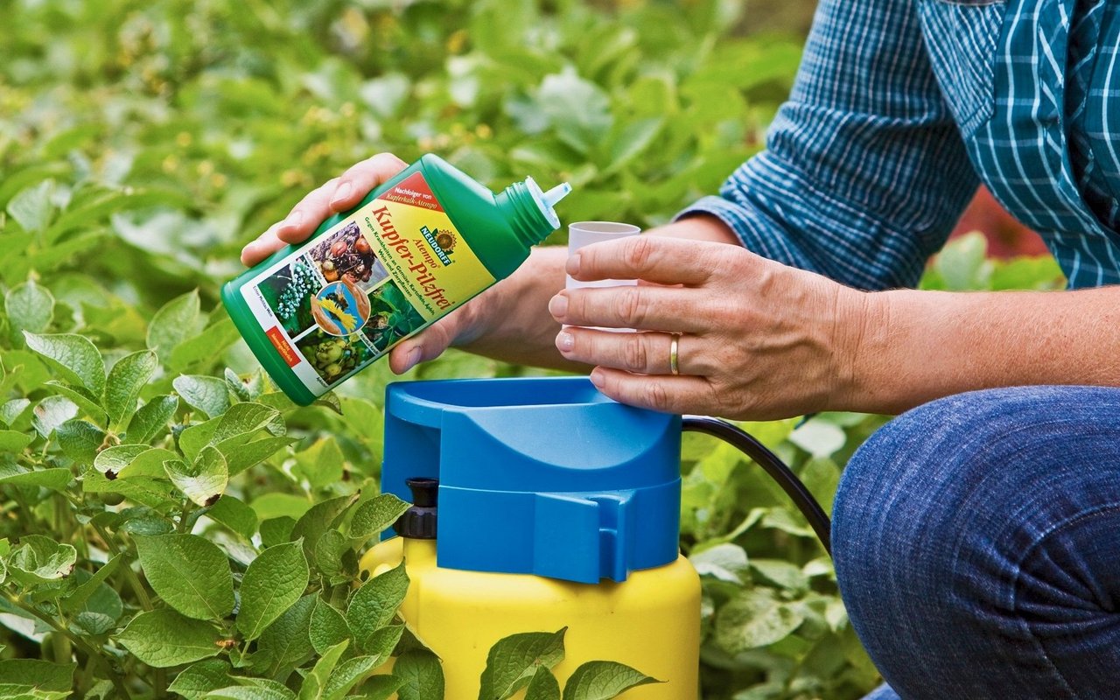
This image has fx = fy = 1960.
The black hose: how wide?
12 mm.
Estimate the physical length of the green plastic bottle from the picture.
208 mm.
For my lab report, what is the width of the green plastic bottle?
81 mm.
Measure longest side of the blue sprayer lid.
172 mm.
